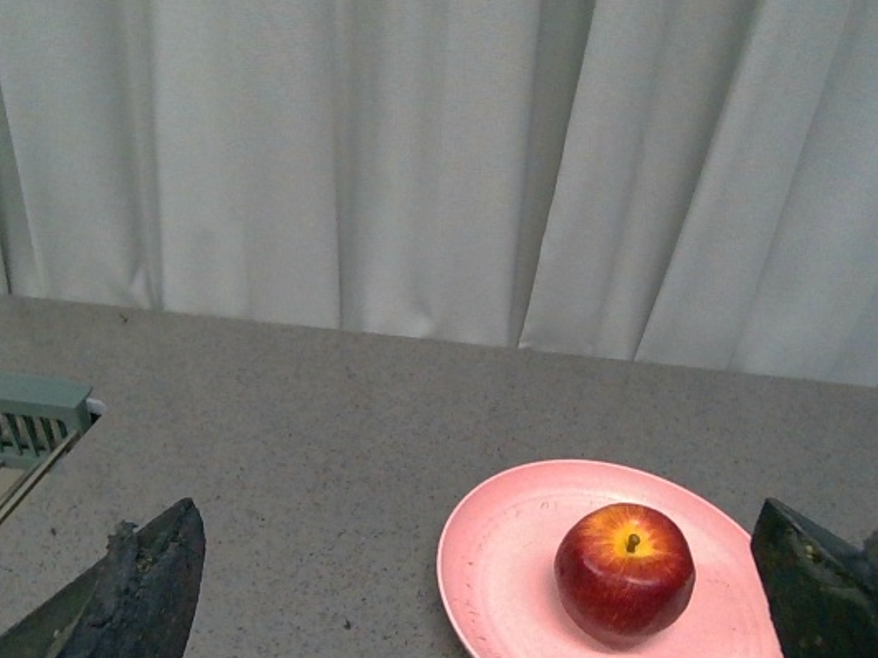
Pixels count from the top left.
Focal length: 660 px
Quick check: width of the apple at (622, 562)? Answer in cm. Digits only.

8.1

